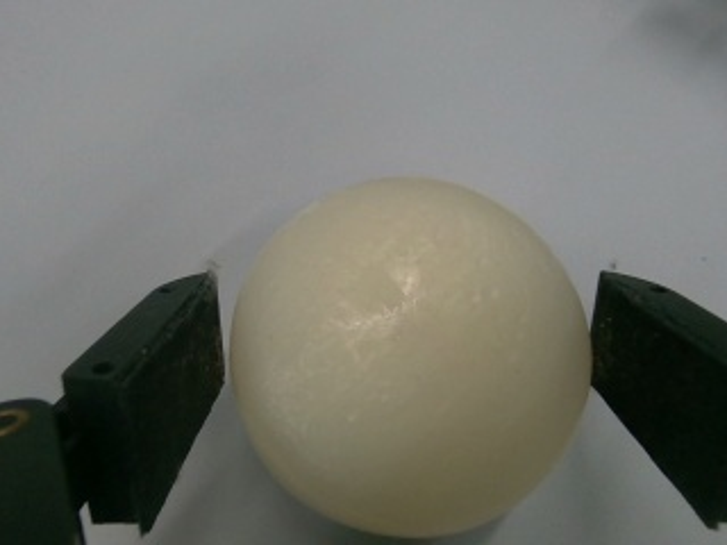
Measure the table at (101, 137) to point (616, 448), straight line. I need it in mm.

155

Quick one: the table at (101, 137) or the cream-white ball at (410, 359), which is farther out from the camera?

table

So how far away from us is point (521, 69) in this picture, in mm?

153

Point (473, 194) or point (94, 73): which one is farther away from the camera?

point (94, 73)

In this photo, does point (616, 448) lie less than 210 millimeters from the point the shot was taken from?

Yes

